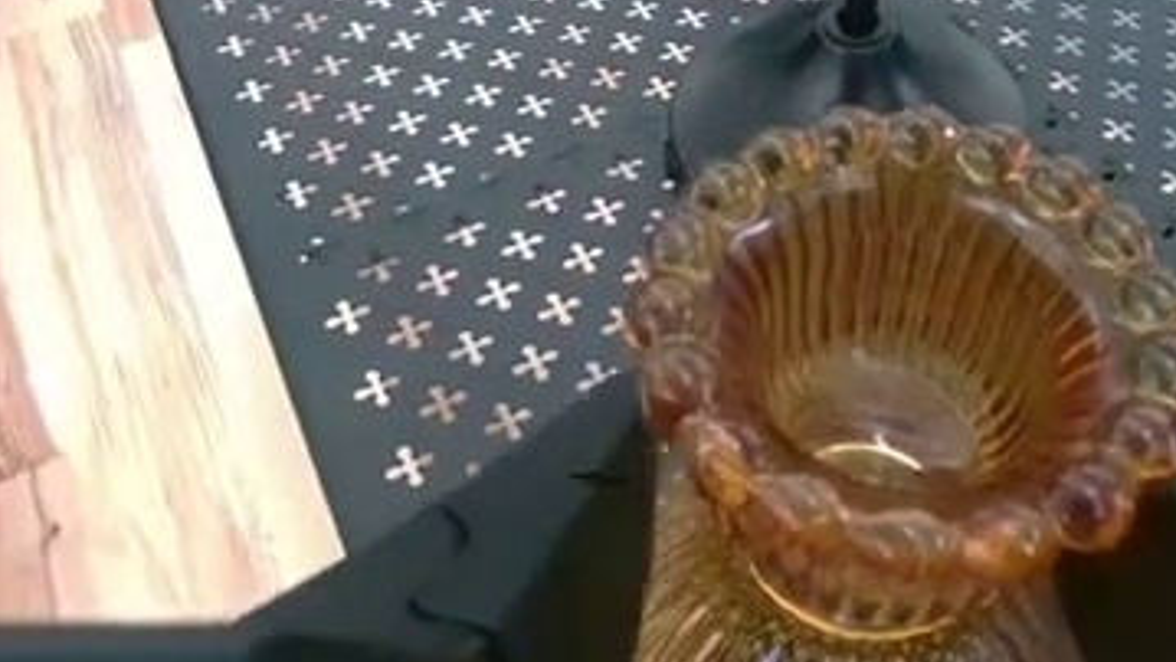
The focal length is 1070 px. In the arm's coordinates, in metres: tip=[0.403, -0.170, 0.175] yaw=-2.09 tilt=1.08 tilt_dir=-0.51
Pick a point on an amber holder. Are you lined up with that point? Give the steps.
Amber holder: at (895, 342)
Spot straight below the gripper: (853, 417)
Error right in the picture ≈ 0.002 m
Error up in the picture ≈ -0.003 m
Picture right, in the arm's axes = (cos(yaw), sin(yaw)) = (cos(-2.09), sin(-2.09)) = (-0.496, -0.868)
Picture up, in the arm's axes = (-sin(yaw), cos(yaw)) = (0.868, -0.496)
Move = error right × picture right + error up × picture up = 0.002 × (-0.496, -0.868) + (-0.003) × (0.868, -0.496) = (-0.004, 0.000) m
New position = tip + move = (0.403, -0.170) + (-0.004, 0.000) = (0.399, -0.170) m
Length of the move = √((-0.004)² + 0.000²) = 0.004 m
Lined up (within 0.02 m)? 0.004 < 0.02, so yes
